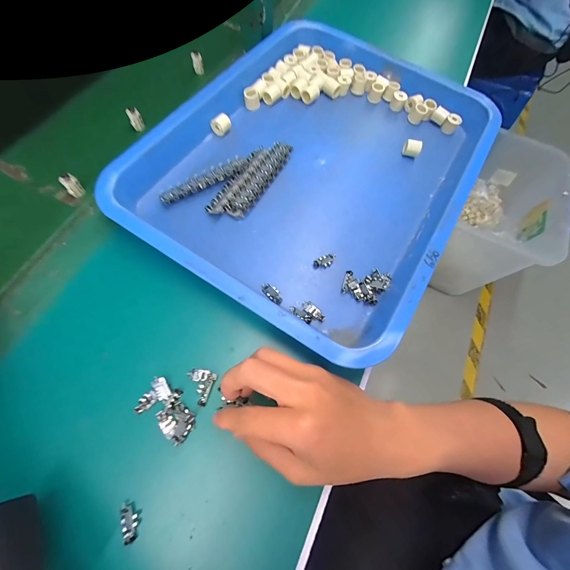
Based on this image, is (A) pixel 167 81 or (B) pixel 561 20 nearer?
(A) pixel 167 81

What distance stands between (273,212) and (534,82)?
1329 mm

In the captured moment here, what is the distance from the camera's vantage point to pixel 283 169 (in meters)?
0.349

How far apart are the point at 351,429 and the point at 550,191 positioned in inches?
48.96

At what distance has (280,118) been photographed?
395 millimetres

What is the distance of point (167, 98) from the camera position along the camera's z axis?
54.6cm

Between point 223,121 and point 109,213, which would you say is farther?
point 223,121

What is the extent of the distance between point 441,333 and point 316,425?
1069 mm

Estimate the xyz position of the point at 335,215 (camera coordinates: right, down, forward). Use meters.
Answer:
(0.061, -0.085, 0.344)

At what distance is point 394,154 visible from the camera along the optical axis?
383mm

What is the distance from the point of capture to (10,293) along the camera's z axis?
281 millimetres

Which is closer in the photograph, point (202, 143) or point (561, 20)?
point (202, 143)

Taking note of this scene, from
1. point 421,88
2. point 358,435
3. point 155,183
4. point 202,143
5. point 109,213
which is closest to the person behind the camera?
point 358,435

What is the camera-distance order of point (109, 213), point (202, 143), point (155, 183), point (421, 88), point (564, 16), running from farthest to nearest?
point (564, 16) > point (421, 88) > point (202, 143) > point (155, 183) > point (109, 213)

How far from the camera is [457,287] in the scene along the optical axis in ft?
3.450

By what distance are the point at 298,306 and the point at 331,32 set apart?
41.9 centimetres

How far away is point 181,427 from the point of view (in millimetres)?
237

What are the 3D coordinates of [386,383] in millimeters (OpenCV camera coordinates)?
(372, 361, 1031)

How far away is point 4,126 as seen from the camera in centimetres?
89.5

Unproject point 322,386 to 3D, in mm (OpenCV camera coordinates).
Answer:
(28, 76, 209)

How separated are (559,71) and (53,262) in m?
1.567

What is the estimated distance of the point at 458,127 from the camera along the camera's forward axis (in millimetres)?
410

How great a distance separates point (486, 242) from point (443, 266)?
0.233m
